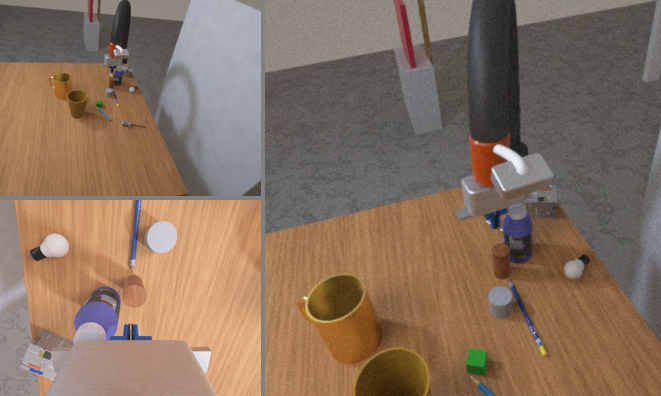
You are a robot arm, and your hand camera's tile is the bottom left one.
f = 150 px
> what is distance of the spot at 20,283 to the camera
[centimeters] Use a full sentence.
Measured from the camera, the spot at 20,283 is 73.3cm away.
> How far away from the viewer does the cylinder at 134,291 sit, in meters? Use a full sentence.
The cylinder at 134,291 is at a depth of 0.188m.
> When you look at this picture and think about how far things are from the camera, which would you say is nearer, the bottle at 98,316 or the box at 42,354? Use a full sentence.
Between the bottle at 98,316 and the box at 42,354, the one closer to the camera is the bottle.
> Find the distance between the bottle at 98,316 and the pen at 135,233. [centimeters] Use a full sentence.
Between the bottle at 98,316 and the pen at 135,233, the distance is 12.5cm.
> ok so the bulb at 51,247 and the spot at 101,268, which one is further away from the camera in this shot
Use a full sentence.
Of the pair the bulb at 51,247 and the spot at 101,268, the one farther out is the spot at 101,268.
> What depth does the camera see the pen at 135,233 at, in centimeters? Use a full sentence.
The camera is separated from the pen at 135,233 by 21.3cm.
